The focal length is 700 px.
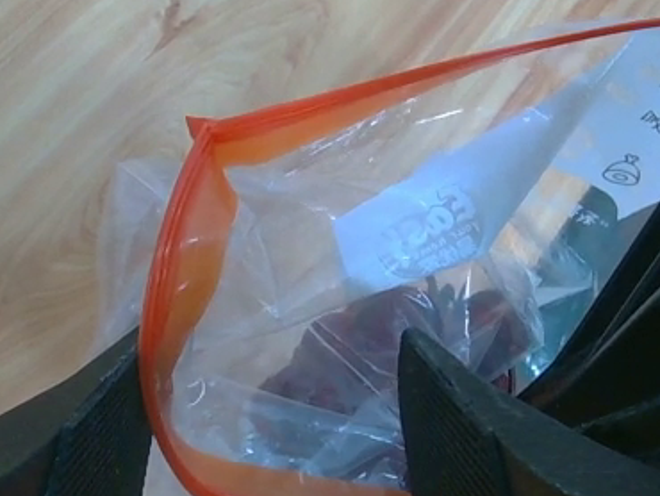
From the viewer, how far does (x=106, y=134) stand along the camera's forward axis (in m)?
0.258

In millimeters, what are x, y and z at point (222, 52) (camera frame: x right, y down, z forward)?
(-44, -79, 281)

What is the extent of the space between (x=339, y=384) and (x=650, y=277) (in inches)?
2.77

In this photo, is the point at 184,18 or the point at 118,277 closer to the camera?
the point at 118,277

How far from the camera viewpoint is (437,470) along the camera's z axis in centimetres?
11.5

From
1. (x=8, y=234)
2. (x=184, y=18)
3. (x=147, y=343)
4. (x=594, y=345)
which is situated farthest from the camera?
(x=184, y=18)

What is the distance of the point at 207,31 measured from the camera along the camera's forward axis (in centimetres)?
27.9

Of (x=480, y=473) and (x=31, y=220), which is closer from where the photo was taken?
(x=480, y=473)

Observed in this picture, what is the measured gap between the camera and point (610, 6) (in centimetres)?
39.1

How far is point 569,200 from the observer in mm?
370

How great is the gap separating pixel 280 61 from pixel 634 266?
18.2 centimetres

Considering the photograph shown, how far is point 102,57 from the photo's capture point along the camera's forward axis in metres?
0.258

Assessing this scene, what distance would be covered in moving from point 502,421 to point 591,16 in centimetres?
34.3

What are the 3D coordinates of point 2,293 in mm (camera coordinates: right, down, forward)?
(-116, 16, 239)

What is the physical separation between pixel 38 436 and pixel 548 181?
12.66 inches

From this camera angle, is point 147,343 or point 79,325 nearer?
point 147,343

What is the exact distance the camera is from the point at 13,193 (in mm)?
242

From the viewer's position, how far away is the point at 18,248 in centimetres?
24.2

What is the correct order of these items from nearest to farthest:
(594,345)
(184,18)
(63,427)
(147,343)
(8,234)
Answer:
(63,427) < (147,343) < (594,345) < (8,234) < (184,18)

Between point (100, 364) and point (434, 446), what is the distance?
0.191 feet

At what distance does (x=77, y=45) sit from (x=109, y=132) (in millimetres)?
34

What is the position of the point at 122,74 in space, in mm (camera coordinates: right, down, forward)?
(-80, -66, 262)

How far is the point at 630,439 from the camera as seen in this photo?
0.419ft
